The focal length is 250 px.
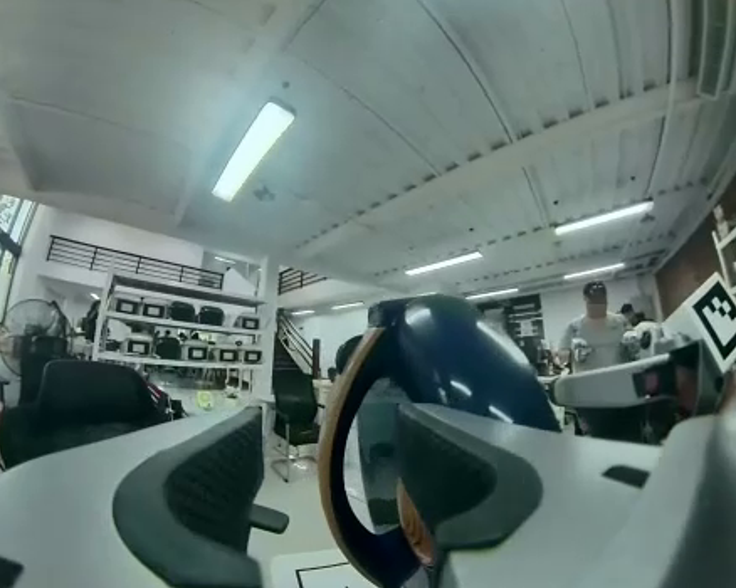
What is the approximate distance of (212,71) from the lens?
1.08 m

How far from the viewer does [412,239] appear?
3.80m

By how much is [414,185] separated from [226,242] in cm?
259.3

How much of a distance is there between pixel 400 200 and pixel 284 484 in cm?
305.0

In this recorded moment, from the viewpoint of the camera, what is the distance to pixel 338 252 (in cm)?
417.9

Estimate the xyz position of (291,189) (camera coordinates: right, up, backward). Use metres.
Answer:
(-0.790, 1.117, -2.463)

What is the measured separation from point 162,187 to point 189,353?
1.89 metres

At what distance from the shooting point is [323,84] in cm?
135.6

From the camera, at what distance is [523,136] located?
181.0cm

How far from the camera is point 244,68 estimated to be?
1000mm

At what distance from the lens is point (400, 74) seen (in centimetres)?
132.3

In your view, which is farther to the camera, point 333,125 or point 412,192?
point 412,192

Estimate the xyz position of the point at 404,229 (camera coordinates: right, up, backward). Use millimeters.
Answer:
(511, 897, -3467)

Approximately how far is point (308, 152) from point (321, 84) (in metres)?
0.67

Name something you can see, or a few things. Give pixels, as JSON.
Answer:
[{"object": "lid", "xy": [456, 351]}]

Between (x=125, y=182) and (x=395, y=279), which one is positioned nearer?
(x=125, y=182)

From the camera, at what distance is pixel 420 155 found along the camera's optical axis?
6.830ft

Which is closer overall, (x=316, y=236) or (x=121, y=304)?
(x=121, y=304)
